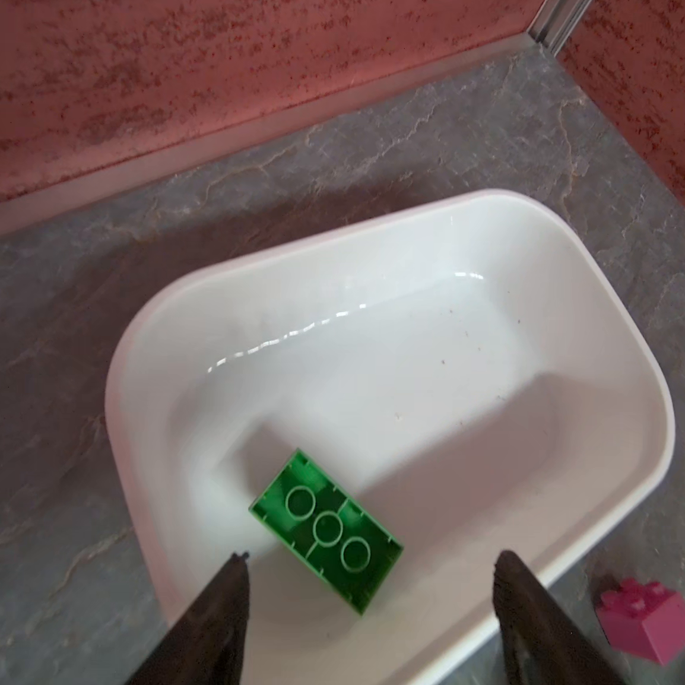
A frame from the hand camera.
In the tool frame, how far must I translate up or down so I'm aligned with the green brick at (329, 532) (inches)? 2.4 in down.
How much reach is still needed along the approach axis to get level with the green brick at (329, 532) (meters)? 0.064 m.
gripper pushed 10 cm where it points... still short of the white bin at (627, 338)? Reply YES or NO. YES.
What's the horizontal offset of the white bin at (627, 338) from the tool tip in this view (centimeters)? 14.3 cm right.
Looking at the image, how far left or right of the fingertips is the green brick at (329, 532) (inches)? 0.7 in left.
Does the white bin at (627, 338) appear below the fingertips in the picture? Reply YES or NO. NO.
